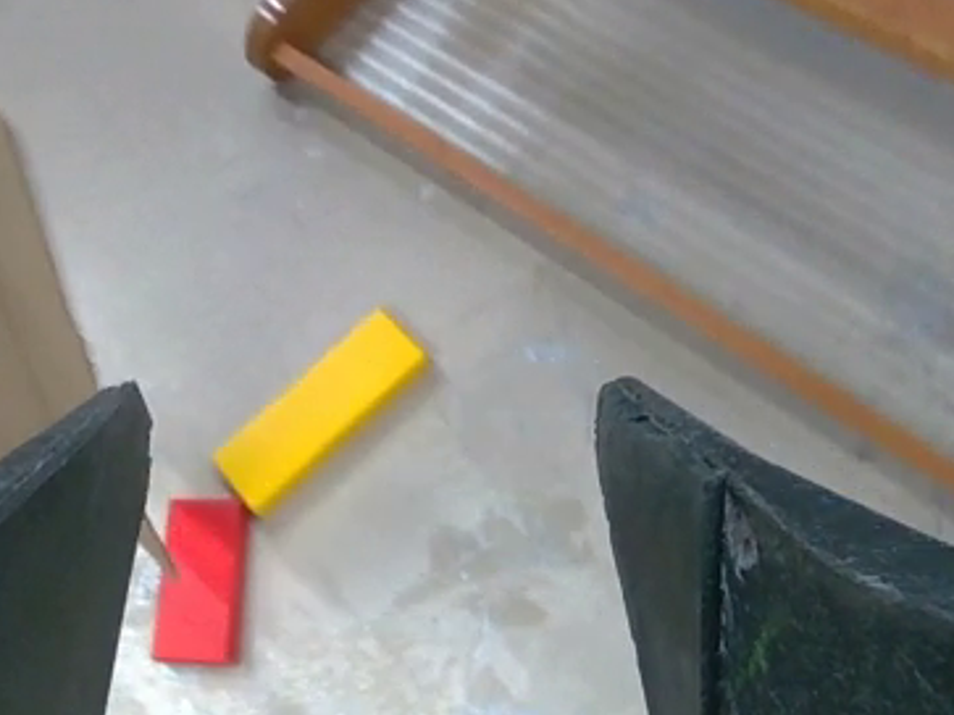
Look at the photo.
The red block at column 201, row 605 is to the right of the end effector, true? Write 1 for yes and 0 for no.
0
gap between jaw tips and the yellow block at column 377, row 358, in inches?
9.7
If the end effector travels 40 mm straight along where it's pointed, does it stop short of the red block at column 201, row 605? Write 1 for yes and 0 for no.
1
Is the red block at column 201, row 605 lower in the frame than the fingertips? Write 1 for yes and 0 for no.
1
